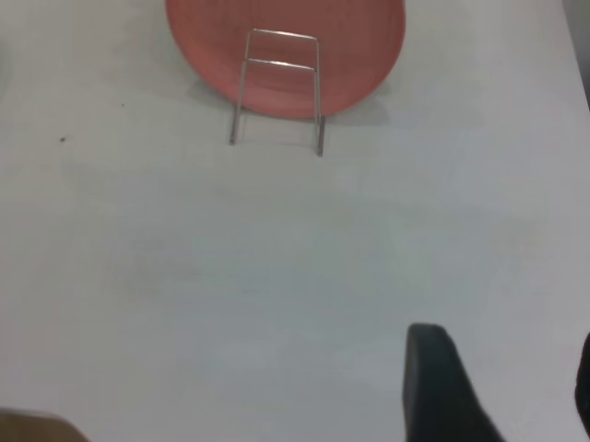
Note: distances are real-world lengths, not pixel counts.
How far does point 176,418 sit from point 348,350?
0.14 metres

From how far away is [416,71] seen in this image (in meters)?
0.60

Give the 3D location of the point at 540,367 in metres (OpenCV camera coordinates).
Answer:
(0.196, 0.112, 0.444)

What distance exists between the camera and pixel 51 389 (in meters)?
0.41

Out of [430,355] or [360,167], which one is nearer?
[430,355]

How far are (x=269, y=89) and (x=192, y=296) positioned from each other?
220 mm

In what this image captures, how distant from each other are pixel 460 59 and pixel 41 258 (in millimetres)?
469

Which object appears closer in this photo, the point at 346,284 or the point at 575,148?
the point at 346,284

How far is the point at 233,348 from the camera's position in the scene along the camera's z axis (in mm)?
435

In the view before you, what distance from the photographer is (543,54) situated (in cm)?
63.1

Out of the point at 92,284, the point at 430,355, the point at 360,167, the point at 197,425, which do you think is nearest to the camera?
the point at 430,355

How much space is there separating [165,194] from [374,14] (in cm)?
25.4

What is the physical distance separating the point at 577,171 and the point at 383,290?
9.46 inches

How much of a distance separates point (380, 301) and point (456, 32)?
1.155 ft

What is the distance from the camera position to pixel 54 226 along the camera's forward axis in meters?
0.48

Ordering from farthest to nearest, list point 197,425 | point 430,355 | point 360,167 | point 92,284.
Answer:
point 360,167 > point 92,284 > point 197,425 > point 430,355

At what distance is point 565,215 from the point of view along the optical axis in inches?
20.48

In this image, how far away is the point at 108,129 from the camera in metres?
0.54

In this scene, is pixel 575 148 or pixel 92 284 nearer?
pixel 92 284

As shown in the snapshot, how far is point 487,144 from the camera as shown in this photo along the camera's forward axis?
559 mm

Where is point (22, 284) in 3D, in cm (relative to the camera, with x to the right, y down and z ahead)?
(-21.4, 4.7, 45.2)

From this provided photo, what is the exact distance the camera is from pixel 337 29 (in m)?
0.54

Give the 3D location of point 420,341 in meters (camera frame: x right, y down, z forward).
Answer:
(0.027, 0.024, 0.115)
